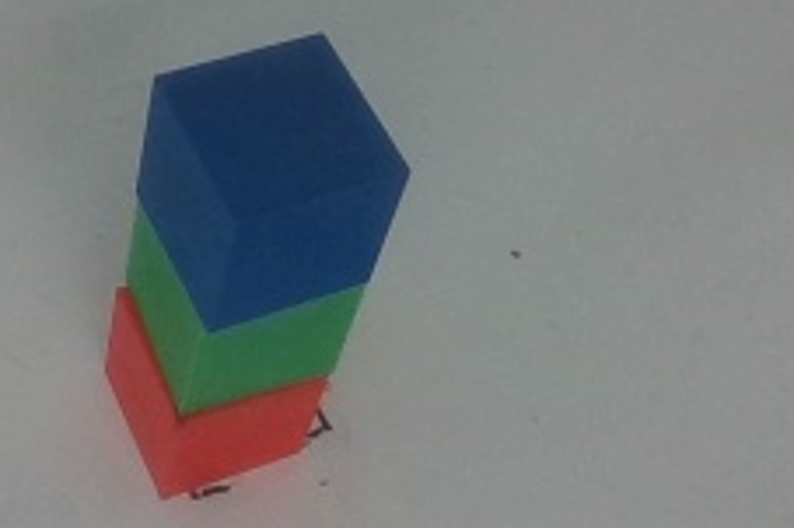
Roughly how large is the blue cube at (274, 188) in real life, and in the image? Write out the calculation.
Real size ≈ 6.7 cm
Edges: (230, 56), (311, 298)
Apparent size = √((311 - 230)² + (298 - 56)²) = 255 px
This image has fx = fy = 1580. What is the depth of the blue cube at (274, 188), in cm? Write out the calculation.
Depth = focal length · real size / apparent size = 1580 · 6.7 / 255 = 41.5 cm
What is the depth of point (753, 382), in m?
0.542
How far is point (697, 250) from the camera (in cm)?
57.2
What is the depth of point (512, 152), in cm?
58.8
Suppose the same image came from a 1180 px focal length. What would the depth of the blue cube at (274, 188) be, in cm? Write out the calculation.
Depth = focal length · real size / apparent size = 1180 · 6.7 / 255 = 31.0 cm
